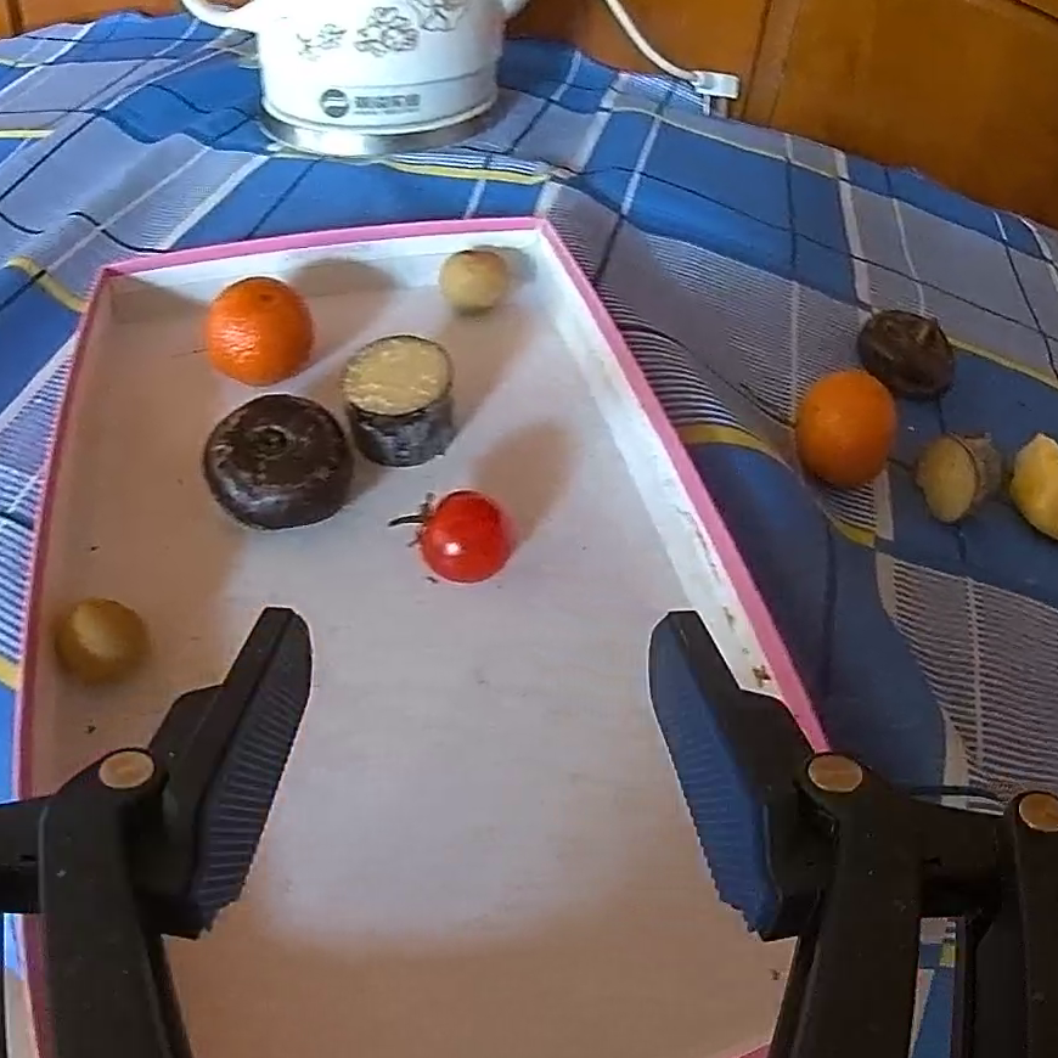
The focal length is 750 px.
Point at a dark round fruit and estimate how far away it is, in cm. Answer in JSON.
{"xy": [276, 460], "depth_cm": 21.4}
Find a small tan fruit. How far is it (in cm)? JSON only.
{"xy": [1046, 488], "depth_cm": 24.2}
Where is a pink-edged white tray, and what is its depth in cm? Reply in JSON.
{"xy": [479, 943], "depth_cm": 14.5}
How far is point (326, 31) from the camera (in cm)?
35.6
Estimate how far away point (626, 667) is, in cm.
20.0
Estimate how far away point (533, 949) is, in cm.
14.5
